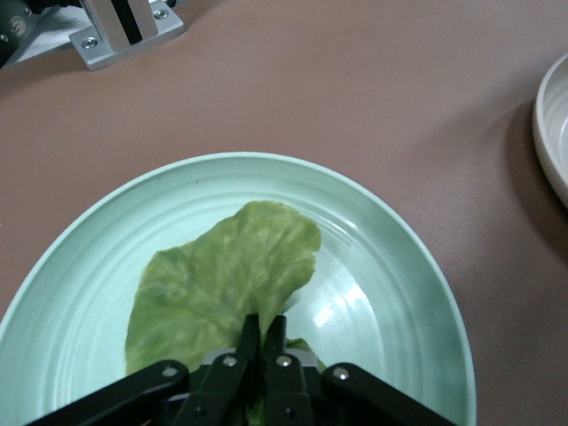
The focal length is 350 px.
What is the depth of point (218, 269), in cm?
15.9
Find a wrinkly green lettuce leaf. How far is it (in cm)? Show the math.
Pixel: (243, 268)
Edges: (126, 339), (319, 234)
Size in the image = √((319 - 126)² + (339 - 234)²) = 220 px
Actual size ≈ 9.7 cm
Distance from the camera = focal length × actual size / size in the image = 350 × 9.7 / 220 = 15.4 cm
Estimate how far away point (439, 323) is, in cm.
15.6
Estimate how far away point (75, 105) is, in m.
0.238
